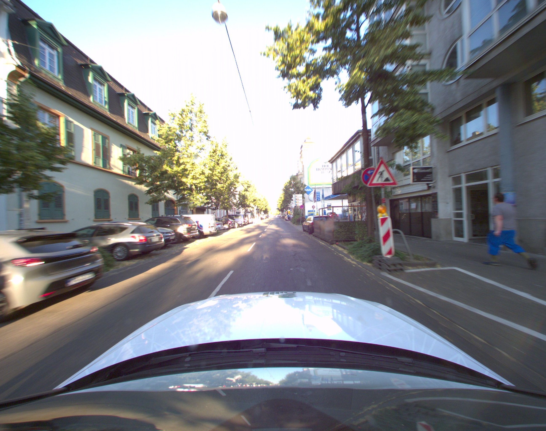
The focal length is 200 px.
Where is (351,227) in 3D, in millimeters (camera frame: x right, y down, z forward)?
(3748, 670, 10229)

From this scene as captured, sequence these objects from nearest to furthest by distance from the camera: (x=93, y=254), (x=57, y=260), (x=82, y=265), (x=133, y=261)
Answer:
(x=57, y=260) < (x=82, y=265) < (x=93, y=254) < (x=133, y=261)

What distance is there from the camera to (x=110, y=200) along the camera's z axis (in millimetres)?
15212

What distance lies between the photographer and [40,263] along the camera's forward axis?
3648 millimetres

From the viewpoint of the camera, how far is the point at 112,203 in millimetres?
15414

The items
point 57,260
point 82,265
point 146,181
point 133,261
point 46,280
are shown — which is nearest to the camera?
point 46,280

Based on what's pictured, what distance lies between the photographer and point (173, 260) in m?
7.88

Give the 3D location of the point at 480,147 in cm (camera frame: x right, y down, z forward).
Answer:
(782, -252, 785)

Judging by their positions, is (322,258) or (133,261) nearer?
(322,258)

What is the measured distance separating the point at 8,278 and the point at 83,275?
0.97 m

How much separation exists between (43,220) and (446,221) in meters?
20.1

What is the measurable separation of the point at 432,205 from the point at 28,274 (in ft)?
43.6

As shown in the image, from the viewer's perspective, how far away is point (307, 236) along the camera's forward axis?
591 inches

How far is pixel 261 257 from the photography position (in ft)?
24.6

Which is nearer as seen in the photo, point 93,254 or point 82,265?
point 82,265

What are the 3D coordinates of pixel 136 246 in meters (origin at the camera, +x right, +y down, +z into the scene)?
(-5.53, 1.26, 8.03)

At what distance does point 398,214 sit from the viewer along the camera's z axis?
12.5 m

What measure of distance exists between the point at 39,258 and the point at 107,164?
579 inches

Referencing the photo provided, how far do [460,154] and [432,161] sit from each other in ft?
3.43

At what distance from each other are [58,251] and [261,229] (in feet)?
62.4

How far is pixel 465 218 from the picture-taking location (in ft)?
31.6

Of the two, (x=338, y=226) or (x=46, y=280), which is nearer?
(x=46, y=280)

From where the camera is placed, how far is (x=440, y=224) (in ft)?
30.5
